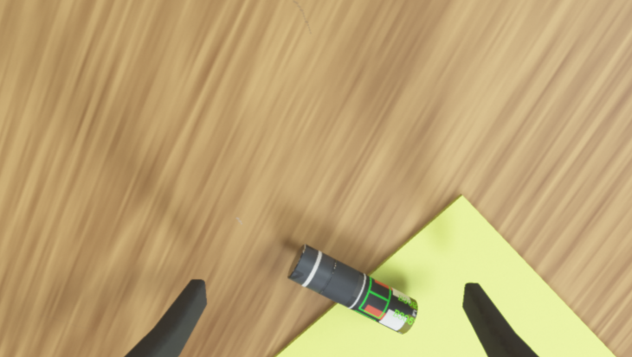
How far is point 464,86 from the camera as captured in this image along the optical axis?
14.0 centimetres

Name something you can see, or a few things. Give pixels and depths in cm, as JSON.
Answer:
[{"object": "battery", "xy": [353, 290], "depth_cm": 14.6}]

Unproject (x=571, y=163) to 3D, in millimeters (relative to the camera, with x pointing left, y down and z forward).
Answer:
(-97, -6, 146)

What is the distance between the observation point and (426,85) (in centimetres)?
14.0

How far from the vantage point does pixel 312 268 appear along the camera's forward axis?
0.144 metres

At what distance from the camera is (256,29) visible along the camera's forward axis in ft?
0.451

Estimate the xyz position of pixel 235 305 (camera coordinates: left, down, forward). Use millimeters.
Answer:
(33, 53, 168)

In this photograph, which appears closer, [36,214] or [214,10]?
[214,10]

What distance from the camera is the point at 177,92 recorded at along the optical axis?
0.144m

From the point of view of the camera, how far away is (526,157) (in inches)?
5.74

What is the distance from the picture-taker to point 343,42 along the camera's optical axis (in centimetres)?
13.7

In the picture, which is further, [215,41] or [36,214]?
[36,214]

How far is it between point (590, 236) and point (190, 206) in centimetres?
15.8

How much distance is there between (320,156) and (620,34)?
11.3 centimetres

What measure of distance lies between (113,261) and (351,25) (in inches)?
5.12

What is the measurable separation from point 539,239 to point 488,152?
43mm

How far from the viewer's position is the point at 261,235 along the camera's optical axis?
159 millimetres
